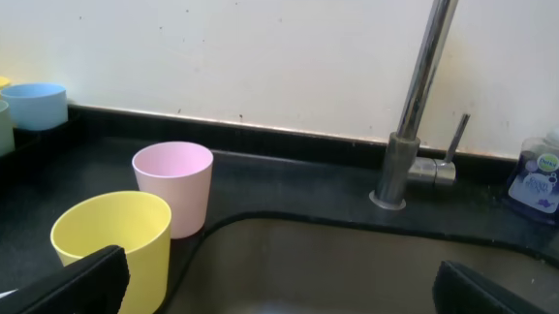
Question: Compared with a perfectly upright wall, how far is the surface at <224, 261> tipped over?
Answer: 13°

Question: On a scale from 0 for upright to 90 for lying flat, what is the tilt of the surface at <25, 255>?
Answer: 90°

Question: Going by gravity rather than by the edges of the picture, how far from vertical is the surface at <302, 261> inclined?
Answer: 5°

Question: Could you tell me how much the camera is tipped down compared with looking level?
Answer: 26°

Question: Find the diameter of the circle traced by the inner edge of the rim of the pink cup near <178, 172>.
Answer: 6.8 centimetres

